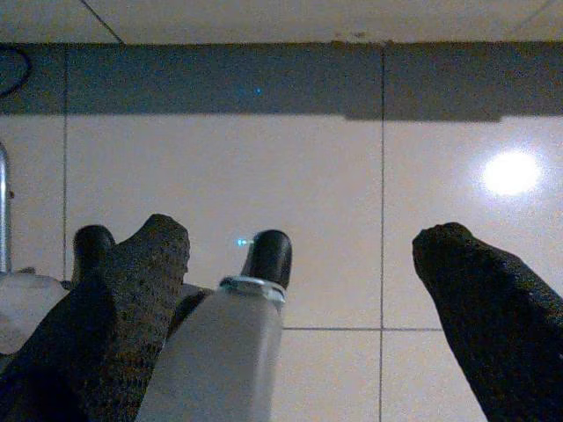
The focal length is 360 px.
**Question:** Which of the point at (x=483, y=280) and the point at (x=304, y=290) is at the greater distance from the camera? Answer in a sentence.
**Answer:** That's the point at (x=304, y=290).

**Question:** What is the direct line distance between the point at (x=483, y=280) and the tiled floor @ (x=263, y=167), in cm? Answer in a sentence.
**Answer:** They're about 57.2 centimeters apart.

**Question:** Estimate how far from the lens the tiled floor @ (x=263, y=167) is. I need it in cm. Tell me briefly.
**Answer:** Close to 63.4 centimeters.

**Question:** How far is the point at (x=65, y=128) from where the picture was taken, in cm? Tell me briefly.
**Answer:** Maybe 64.3 centimeters.

